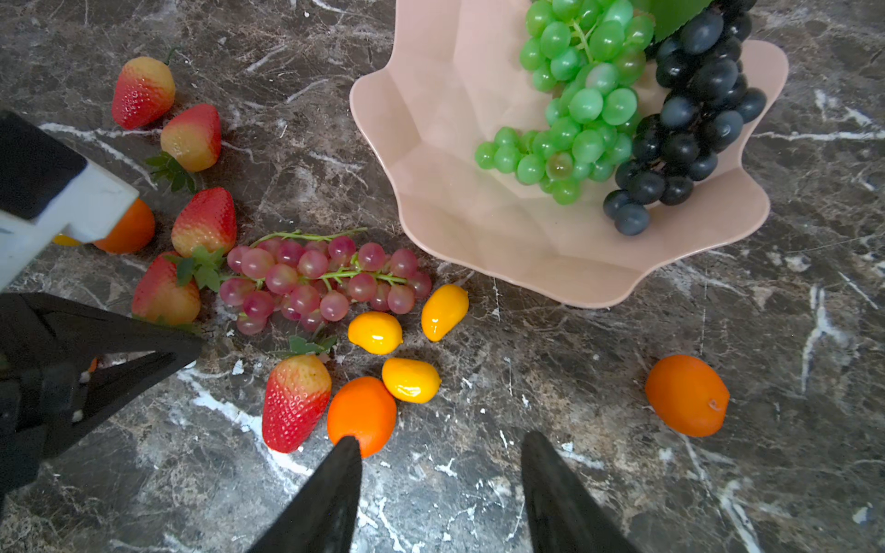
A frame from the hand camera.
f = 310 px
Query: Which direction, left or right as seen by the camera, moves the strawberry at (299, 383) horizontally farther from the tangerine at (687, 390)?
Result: Left.
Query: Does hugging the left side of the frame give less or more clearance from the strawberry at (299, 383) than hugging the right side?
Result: Less.
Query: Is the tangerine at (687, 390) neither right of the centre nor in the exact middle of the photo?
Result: No.
